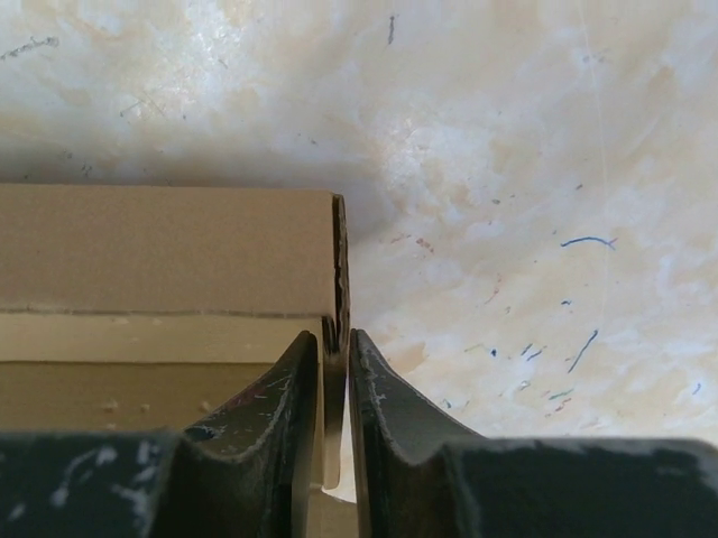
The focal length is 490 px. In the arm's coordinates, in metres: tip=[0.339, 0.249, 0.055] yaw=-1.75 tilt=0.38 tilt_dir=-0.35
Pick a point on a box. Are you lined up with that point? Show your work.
Box: at (85, 307)
Spot straight below the gripper: (333, 339)
Offset right in the picture ≈ -0.060 m
Offset up in the picture ≈ 0.026 m
Picture right, in the arm's axes = (cos(yaw), sin(yaw)) = (cos(-1.75), sin(-1.75)) = (-0.178, -0.984)
Picture up, in the arm's axes = (-sin(yaw), cos(yaw)) = (0.984, -0.178)
Move = offset right × picture right + offset up × picture up = -0.060 × (-0.178, -0.984) + 0.026 × (0.984, -0.178) = (0.036, 0.054) m
New position = tip + move = (0.339, 0.249) + (0.036, 0.054) = (0.375, 0.303) m
Length of the move = √(0.036² + 0.054²) = 0.065 m
Lined up (within 0.02 m)? 0.065 ≥ 0.02, so no
